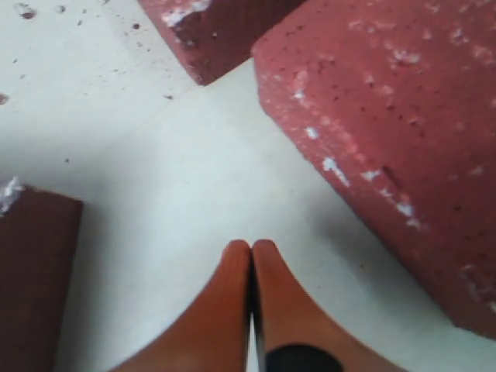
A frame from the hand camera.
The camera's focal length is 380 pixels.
The off-center distance of the brick located at (403, 116) from the gripper centerline is 4.5 cm right.
In the gripper frame, the brick located at (403, 116)'s up/down displacement from the approach line is 4.6 cm up.
In the gripper's forward direction, the gap from the tips to the brick located at (403, 116) measures 1.2 cm.
